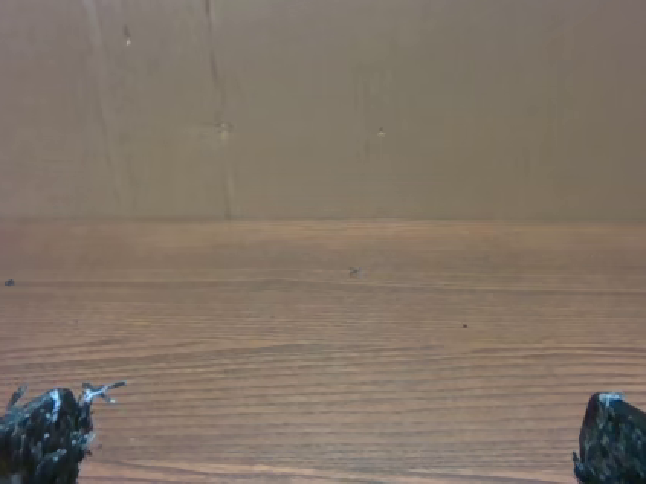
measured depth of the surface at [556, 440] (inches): 12.1
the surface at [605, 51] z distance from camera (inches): 20.6
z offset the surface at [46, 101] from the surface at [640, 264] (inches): 4.3
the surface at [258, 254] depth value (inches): 21.9
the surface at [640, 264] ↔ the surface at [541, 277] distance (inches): 4.5
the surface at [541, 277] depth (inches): 19.2
